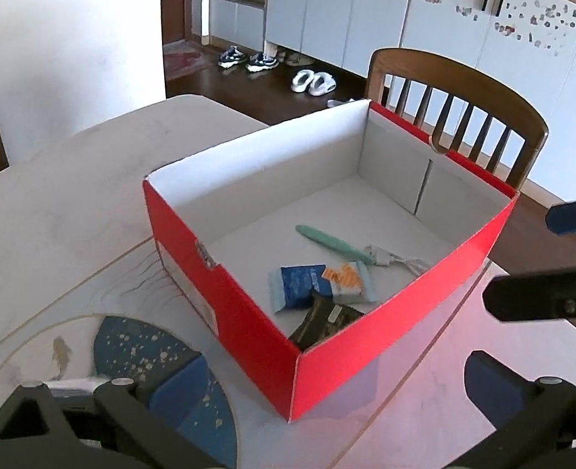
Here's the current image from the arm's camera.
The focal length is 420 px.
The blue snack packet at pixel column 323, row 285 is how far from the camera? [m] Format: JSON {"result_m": 0.378}
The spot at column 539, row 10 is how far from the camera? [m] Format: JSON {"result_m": 1.331}
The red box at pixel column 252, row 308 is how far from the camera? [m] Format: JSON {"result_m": 0.247}
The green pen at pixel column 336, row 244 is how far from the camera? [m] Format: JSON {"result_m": 0.425}
